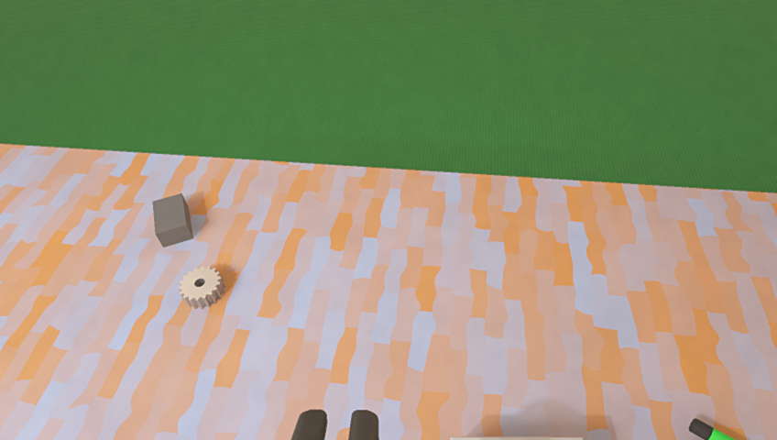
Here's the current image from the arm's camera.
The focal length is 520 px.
Does the end effector have to travel left to line up with the gear? Reply YES or NO. -> YES.
distance left right from fingers to the spot at pixel column 152, row 406? Measure in cm. -> left by 19.4
Teleop check — nudging the hand 20 centimetres forward, would it still be short of the spot at pixel column 535, row 374? Reply YES or NO. -> YES.
The gear is how far from the camera? Measure in cm. Digits only. -> 50.4
sideways move needed to align with the spot at pixel column 535, row 374? Measure in cm. -> right by 13.3
Should the hand be moved left or right to match up with the spot at pixel column 257, row 348? -> left
Forward distance along the gripper's pointing direction, fingertips to the spot at pixel column 257, row 348? Measure in cm. Digits only. -> 33.9
